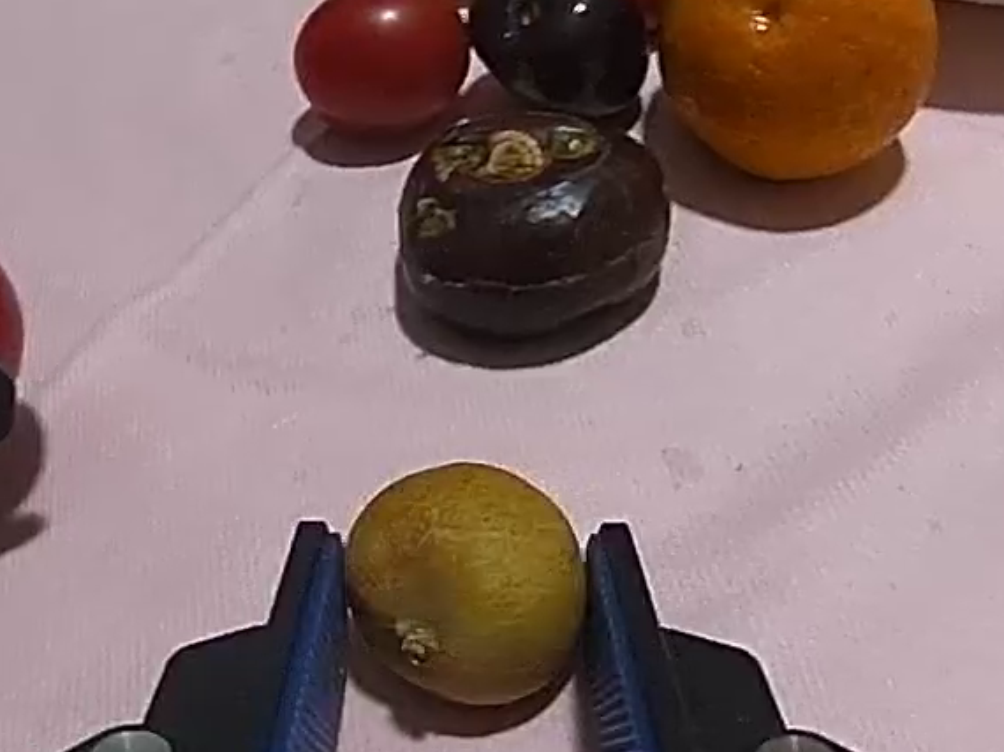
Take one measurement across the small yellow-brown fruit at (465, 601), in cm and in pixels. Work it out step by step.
True span: about 2.8 cm
Endpoints: (465, 462), (465, 708)
Apparent span = 708 - 462 = 246 px
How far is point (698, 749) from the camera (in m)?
0.08
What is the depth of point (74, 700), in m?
0.13
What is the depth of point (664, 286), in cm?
16.7
